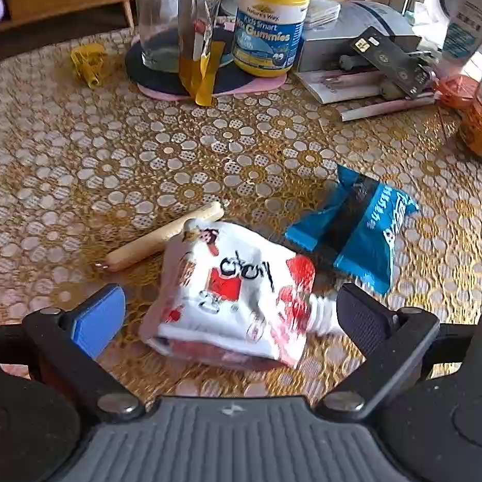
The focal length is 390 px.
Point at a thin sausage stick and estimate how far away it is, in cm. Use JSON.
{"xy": [164, 238], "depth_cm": 22.8}
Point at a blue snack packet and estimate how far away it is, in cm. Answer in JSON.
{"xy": [359, 225], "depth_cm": 21.5}
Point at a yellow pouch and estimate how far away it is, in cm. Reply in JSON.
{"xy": [202, 9], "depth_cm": 27.3}
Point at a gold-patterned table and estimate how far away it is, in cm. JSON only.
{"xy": [30, 163], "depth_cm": 27.3}
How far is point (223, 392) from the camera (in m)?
0.179
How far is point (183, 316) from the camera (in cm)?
17.1
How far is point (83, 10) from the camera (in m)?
1.386
